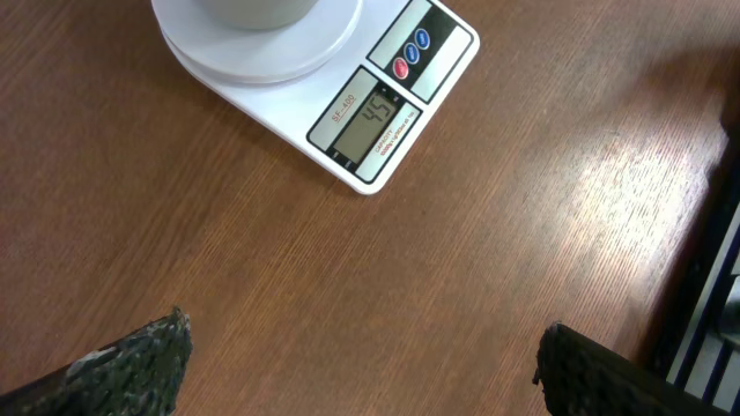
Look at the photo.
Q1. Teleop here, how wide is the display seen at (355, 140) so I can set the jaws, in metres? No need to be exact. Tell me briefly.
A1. The display seen at (355, 140) is roughly 0.02 m across.

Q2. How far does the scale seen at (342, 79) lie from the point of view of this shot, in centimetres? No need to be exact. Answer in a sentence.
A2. From the viewpoint of this photo, the scale seen at (342, 79) is 26 cm away.

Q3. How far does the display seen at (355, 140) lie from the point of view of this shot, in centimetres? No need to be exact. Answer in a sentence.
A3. Relative to the camera, the display seen at (355, 140) sits at a depth of 26 cm.

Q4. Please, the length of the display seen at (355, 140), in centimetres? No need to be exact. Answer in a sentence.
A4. The object referred to as the display seen at (355, 140) is roughly 5 cm long.

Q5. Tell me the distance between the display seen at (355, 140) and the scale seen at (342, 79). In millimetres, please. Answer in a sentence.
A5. The distance separating the display seen at (355, 140) and the scale seen at (342, 79) is roughly 45 mm.

